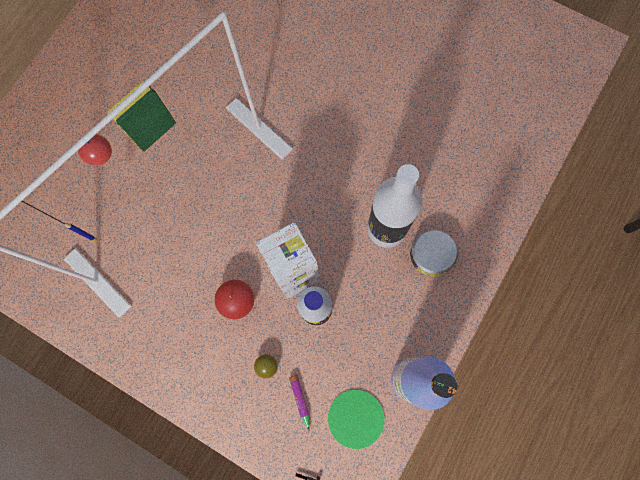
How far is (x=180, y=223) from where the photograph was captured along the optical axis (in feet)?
3.473

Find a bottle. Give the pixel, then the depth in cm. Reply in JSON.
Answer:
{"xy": [315, 306], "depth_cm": 85.8}

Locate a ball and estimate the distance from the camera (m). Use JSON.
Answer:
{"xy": [96, 151], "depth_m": 0.715}

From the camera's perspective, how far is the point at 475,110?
3.602 ft

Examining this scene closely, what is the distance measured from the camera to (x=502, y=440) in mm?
1560

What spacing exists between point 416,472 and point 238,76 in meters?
1.169

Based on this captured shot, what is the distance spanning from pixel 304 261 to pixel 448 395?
0.933ft

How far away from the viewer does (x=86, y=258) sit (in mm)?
1044

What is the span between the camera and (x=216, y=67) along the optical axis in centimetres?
113.3

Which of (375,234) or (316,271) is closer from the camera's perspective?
(316,271)

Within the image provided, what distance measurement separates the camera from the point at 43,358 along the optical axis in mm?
1643

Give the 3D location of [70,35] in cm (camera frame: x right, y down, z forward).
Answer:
(-53.0, -43.4, 115.8)

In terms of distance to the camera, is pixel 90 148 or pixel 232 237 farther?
pixel 232 237

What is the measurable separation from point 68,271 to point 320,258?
439 mm

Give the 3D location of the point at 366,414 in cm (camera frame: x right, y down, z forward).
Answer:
(8.2, 30.9, 96.7)

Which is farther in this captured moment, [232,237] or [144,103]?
[232,237]

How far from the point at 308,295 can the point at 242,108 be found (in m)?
0.446

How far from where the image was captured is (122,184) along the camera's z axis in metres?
1.079

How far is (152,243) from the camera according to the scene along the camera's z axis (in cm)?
105.1
